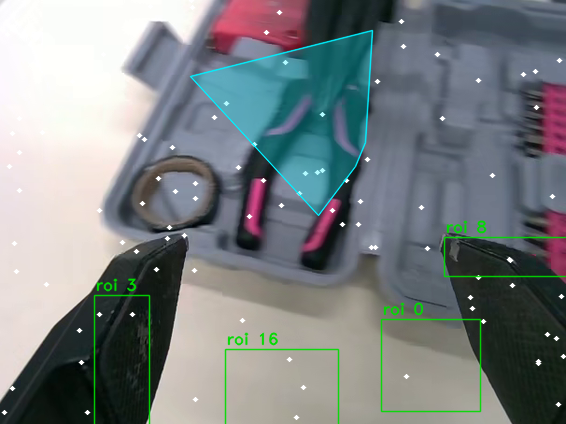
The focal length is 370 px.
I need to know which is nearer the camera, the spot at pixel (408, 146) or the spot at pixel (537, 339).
the spot at pixel (537, 339)
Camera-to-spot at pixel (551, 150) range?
6.7 inches
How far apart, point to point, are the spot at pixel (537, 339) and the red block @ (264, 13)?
8.6 inches
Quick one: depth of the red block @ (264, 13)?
8.6 inches
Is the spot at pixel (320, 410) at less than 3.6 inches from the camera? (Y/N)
N
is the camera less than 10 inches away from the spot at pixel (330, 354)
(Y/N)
Y
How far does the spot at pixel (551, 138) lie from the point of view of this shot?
6.9 inches
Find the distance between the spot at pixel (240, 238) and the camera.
6.4 inches
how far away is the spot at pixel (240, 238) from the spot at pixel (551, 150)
6.0 inches
